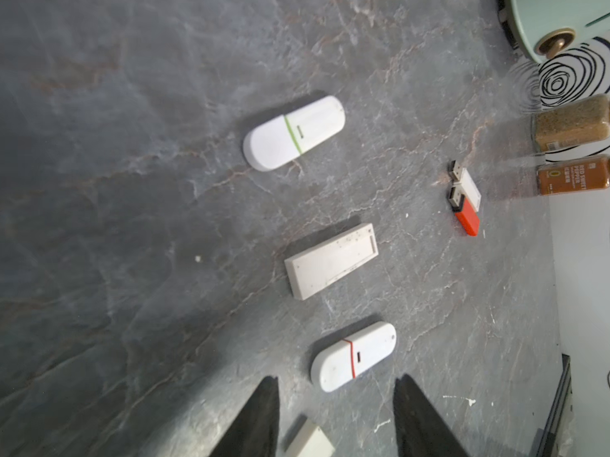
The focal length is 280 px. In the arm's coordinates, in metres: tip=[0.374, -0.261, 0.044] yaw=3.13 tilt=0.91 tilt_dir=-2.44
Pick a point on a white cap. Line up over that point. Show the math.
White cap: pixel (311, 450)
Spot straight below the gripper: (277, 359)
Gap right in the image ≈ 0.013 m
Gap up in the image ≈ -0.038 m
Image right, in the arm's axes = (cos(yaw), sin(yaw)) = (cos(3.13), sin(3.13)) = (-1.000, 0.012)
Image up, in the arm's axes = (-sin(yaw), cos(yaw)) = (-0.012, -1.000)
Move = gap right × image right + gap up × image up = 0.013 × (-1.000, 0.012) + (-0.038) × (-0.012, -1.000) = (-0.013, 0.038) m
Target = tip + move = (0.374, -0.261) + (-0.013, 0.038) = (0.361, -0.223) m
Length of the move = √((-0.013)² + 0.038²) = 0.040 m
Lined up before moving (within 0.02 m)? 0.040 ≥ 0.02, so no
